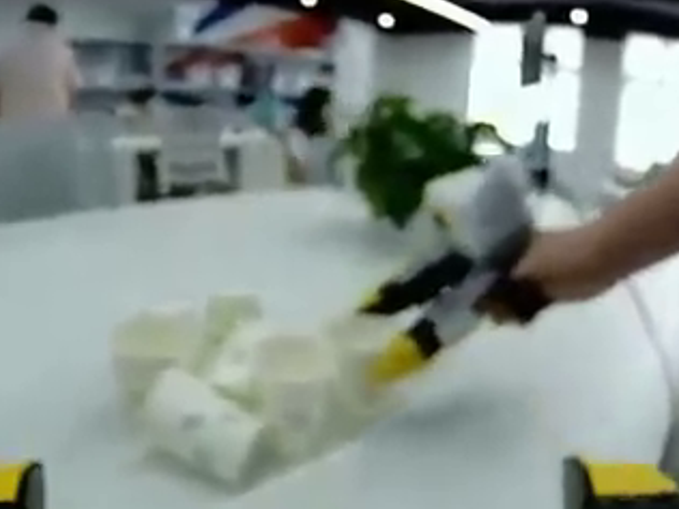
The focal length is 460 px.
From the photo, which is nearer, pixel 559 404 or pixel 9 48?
pixel 559 404

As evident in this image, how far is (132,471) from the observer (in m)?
0.296

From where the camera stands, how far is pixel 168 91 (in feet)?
16.092

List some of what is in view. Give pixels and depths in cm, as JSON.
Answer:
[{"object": "potted plant", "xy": [402, 147], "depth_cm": 79.3}]

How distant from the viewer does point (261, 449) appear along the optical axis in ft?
1.031

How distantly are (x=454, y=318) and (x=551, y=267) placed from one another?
0.088 m

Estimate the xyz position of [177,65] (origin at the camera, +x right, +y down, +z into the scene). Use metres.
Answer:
(-1.878, -2.279, 4.884)

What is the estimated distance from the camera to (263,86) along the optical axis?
174.43 inches

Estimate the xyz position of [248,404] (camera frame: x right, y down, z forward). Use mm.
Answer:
(-66, 111, 320)

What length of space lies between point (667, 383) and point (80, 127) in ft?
4.247

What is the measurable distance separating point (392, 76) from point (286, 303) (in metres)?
6.571

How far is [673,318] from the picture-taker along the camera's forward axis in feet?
2.267

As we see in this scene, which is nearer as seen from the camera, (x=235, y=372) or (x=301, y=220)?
(x=235, y=372)

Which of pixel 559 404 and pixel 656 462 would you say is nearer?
pixel 656 462

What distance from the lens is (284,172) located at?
3.365m

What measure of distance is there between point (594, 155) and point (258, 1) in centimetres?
460.0

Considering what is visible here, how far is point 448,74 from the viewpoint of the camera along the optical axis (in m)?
5.937

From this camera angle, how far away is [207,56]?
5.098 m
